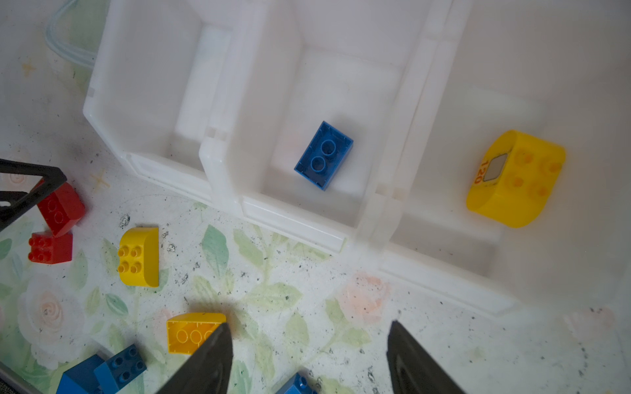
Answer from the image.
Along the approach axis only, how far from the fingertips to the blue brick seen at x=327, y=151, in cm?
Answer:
Something like 14.1 cm.
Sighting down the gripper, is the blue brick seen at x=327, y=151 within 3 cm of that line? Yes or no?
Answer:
no
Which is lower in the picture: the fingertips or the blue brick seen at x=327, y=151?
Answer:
The fingertips are lower in the picture.
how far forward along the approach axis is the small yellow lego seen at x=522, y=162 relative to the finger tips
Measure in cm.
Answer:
The small yellow lego seen at x=522, y=162: 8.5 cm.
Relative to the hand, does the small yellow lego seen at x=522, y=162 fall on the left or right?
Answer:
Going by the photo, right.
